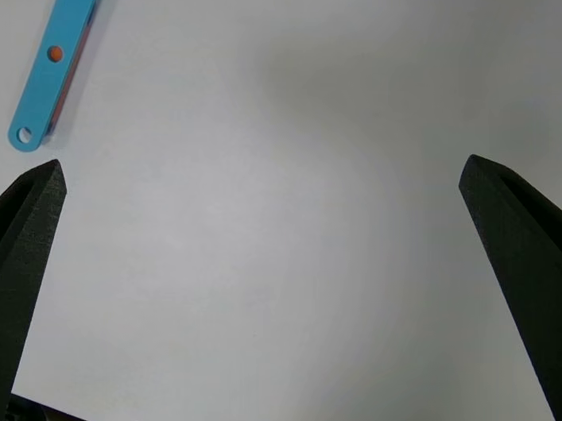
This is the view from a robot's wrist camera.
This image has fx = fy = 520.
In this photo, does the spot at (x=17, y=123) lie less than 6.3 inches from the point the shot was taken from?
No.
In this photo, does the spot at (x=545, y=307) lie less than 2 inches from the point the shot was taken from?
No.
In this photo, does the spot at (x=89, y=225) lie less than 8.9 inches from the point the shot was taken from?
No.
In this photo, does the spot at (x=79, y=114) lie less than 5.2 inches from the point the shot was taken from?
No.
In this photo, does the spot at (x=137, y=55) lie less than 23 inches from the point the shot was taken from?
Yes.
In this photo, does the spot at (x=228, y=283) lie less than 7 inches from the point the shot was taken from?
No.
